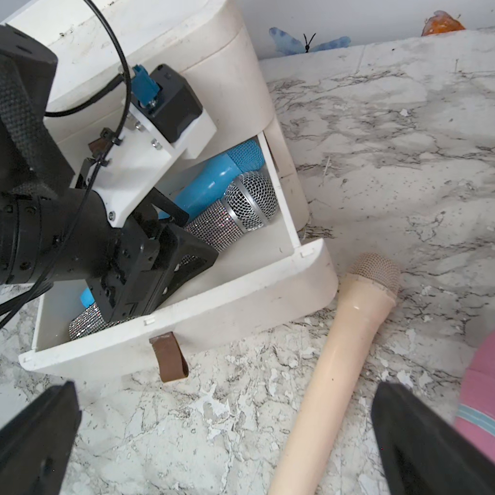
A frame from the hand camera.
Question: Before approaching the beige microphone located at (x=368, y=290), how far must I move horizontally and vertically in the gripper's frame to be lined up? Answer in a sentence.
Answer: To line the gripper up with the beige microphone located at (x=368, y=290) in its own frame, it should move 5.1 in right and 3.4 in down.

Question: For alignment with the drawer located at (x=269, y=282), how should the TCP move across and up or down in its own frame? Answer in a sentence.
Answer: The in-plane displacement from the gripper axis to the drawer located at (x=269, y=282) amounts to 1.4 in right and 1.7 in down.

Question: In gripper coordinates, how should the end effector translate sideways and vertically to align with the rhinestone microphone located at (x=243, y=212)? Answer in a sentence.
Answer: The gripper should go 0.9 in right and 1.1 in down.

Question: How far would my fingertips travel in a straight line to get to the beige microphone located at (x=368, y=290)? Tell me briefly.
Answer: 8.9 in from the fingertips.

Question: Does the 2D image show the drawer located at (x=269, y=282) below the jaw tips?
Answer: No.

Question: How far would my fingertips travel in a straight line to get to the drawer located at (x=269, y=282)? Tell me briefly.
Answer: 4.9 in from the fingertips.

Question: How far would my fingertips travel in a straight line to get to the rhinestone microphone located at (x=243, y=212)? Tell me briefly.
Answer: 7.5 in from the fingertips.

